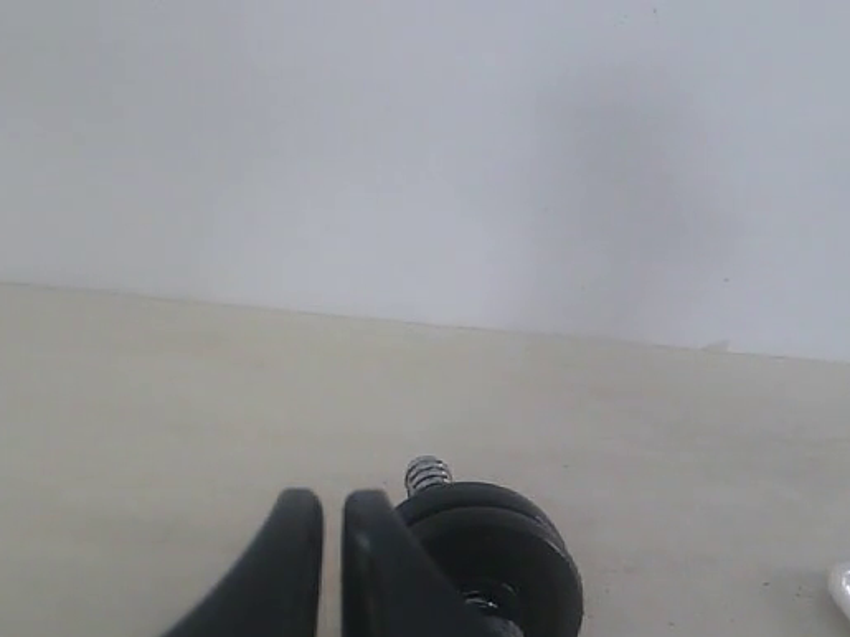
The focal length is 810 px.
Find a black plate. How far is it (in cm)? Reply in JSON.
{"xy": [477, 492], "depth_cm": 29.9}
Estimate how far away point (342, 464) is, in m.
0.466
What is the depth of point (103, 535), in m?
0.399
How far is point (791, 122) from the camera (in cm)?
57.8
